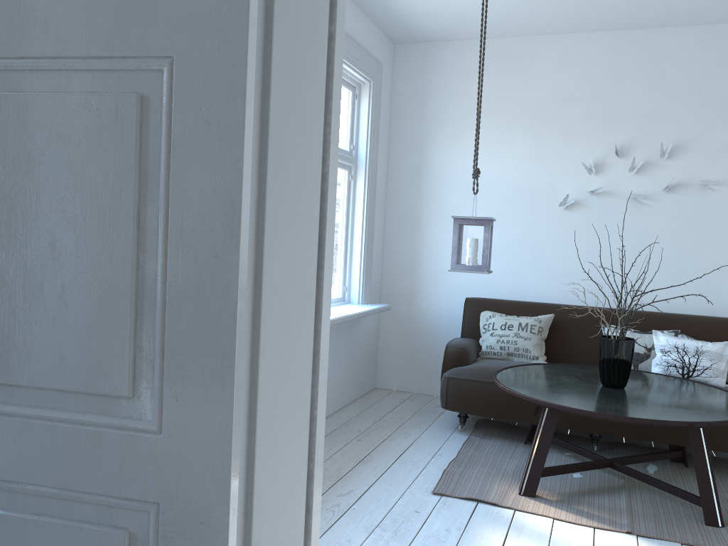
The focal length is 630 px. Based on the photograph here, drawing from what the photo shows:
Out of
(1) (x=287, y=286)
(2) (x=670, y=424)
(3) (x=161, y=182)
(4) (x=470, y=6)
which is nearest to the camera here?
(3) (x=161, y=182)

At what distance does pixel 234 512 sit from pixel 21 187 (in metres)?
0.64

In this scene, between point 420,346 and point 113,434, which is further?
point 420,346

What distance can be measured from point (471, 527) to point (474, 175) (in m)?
1.91

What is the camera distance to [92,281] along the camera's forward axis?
3.39 ft

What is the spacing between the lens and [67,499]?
1.08 m

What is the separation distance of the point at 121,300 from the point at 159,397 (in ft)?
0.55

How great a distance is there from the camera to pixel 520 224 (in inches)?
189

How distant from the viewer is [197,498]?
1.02 meters

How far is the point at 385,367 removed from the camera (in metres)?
5.22

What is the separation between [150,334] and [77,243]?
193 mm

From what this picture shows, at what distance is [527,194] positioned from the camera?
4764mm

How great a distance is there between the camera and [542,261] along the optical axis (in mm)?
4748

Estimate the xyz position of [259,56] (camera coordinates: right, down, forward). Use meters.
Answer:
(-0.17, -0.37, 1.03)

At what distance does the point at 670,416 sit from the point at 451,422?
173 centimetres

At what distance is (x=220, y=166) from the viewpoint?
98 cm

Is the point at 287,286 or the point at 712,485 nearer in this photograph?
the point at 287,286

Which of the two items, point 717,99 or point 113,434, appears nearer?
point 113,434

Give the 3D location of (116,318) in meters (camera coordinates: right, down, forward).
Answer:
(-0.40, 0.06, 1.03)

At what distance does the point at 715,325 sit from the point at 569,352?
939 millimetres

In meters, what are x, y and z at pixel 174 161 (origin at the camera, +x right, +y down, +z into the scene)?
(-0.30, -0.19, 0.99)

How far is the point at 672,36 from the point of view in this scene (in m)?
4.37

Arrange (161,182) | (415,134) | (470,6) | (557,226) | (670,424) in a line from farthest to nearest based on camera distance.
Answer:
(415,134) > (557,226) > (470,6) > (670,424) > (161,182)
